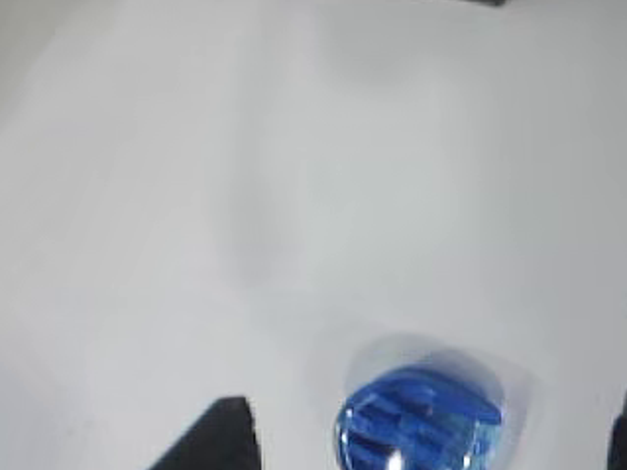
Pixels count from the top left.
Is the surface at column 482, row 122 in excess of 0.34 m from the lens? no
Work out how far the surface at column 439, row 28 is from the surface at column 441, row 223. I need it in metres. 0.053 m
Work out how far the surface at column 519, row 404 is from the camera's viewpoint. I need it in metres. 0.255 m
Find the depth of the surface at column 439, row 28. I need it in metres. 0.261 m
